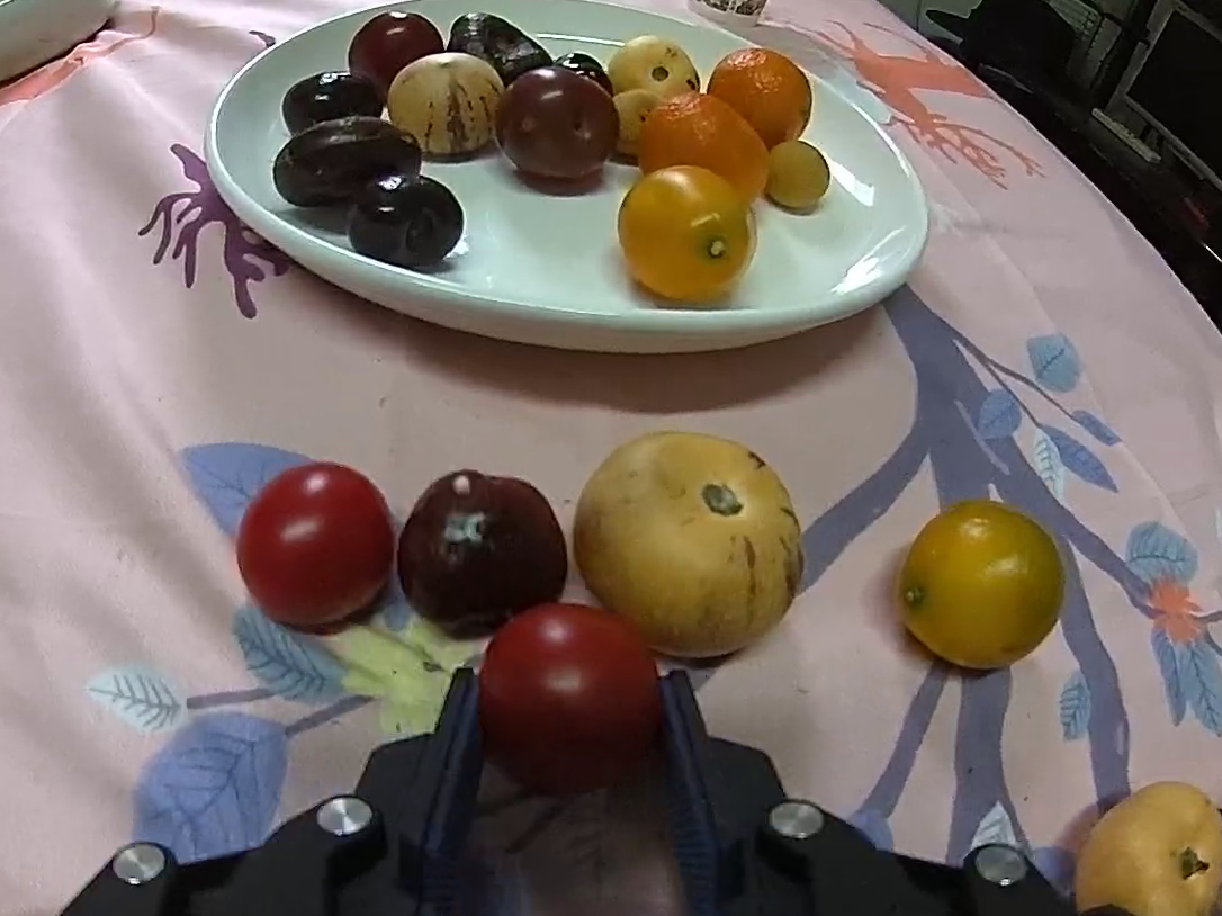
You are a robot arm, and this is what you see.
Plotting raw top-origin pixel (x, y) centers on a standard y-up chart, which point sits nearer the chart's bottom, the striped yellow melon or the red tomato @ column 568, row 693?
The striped yellow melon
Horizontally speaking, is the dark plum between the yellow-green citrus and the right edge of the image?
No
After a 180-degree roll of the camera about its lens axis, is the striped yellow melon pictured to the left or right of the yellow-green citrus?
Right
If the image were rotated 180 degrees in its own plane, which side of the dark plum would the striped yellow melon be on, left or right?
Left
